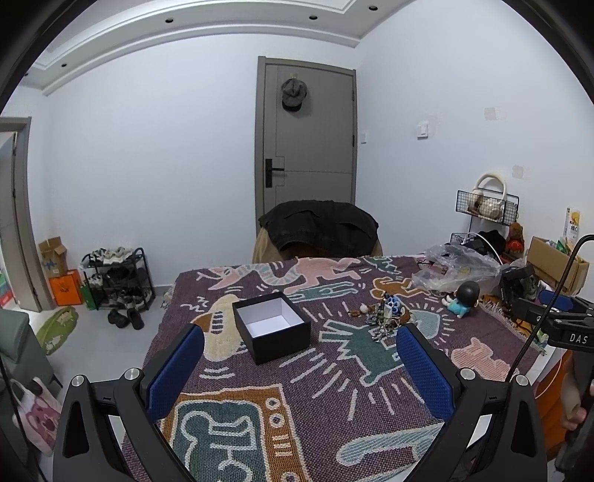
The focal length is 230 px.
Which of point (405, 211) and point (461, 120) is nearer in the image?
point (461, 120)

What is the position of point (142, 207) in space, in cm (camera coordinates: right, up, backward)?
(-128.6, 41.8, -152.5)

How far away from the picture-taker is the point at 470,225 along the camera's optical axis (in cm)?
86.0

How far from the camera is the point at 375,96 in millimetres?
1396

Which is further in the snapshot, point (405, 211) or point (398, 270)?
point (405, 211)

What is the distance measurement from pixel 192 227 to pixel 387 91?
73.02 inches

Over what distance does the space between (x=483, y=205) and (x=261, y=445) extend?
3.347 feet

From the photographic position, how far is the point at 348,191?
1.970m

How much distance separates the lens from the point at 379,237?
5.517 feet

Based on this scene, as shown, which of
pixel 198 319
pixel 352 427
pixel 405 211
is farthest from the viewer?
pixel 405 211

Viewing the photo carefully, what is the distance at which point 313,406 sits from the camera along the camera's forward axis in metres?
0.266

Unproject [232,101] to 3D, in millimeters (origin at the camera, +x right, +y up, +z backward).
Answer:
(-523, 1232, -1440)

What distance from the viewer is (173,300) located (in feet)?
1.619

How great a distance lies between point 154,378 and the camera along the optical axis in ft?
0.213

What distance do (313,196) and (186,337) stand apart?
6.251 feet

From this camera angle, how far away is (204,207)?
1.696m

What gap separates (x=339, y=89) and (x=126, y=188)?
1.998m

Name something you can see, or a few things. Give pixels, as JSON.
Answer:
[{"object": "open black box", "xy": [271, 328]}]
